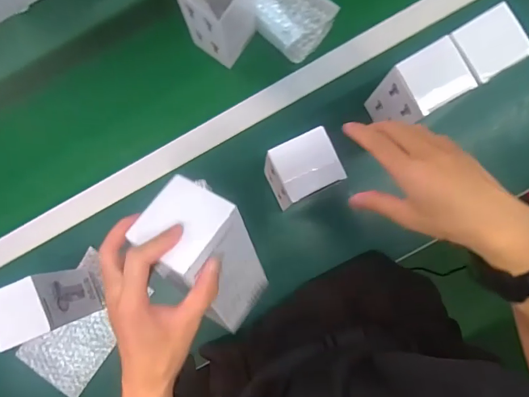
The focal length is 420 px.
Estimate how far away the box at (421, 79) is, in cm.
54.9
